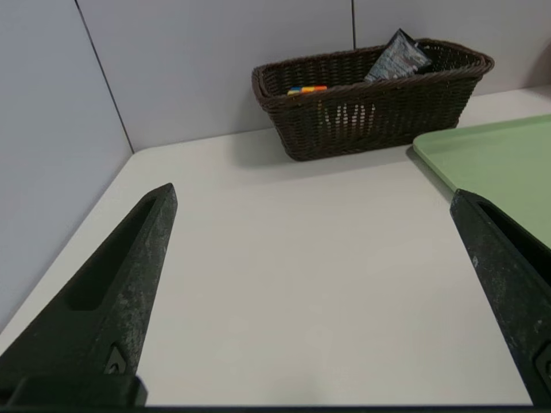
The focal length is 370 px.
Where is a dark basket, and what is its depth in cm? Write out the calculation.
Position in the image: (360, 116)
Edges: (269, 114), (477, 82)
Apparent size = √((477 − 269)² + (114 − 82)²) = 210 px
Physical size ≈ 25.3 cm
Distance = focal length × physical size ÷ apparent size = 370 × 25.3 ÷ 210 = 44.6 cm
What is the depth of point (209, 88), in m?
0.609
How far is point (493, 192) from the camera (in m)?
0.372
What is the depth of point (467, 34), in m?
0.587
